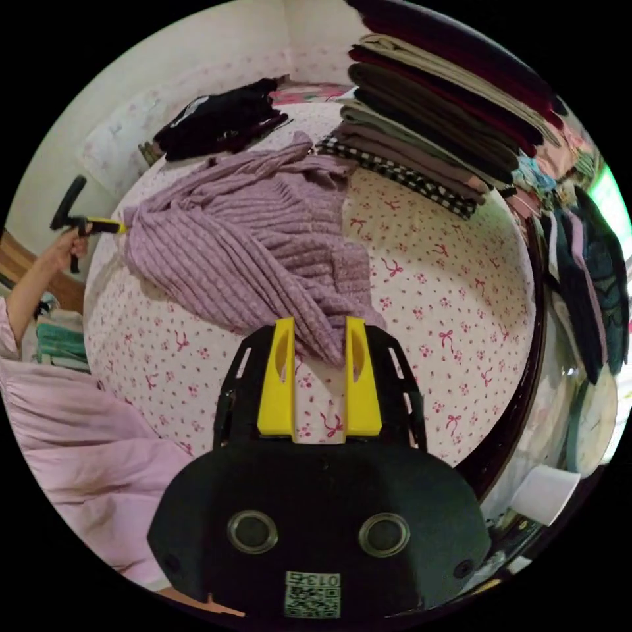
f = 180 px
viewer distance to the spot at column 382, row 229: 26cm
the spot at column 209, row 398 z-depth: 20cm
the spot at column 271, row 173 to the spot at column 209, row 398 straight line: 39cm
extra depth of the spot at column 467, row 305 over the spot at column 277, row 300: 3cm
distance from camera to the spot at column 445, row 365: 21cm
the spot at column 231, row 318 distance from viewpoint: 20cm
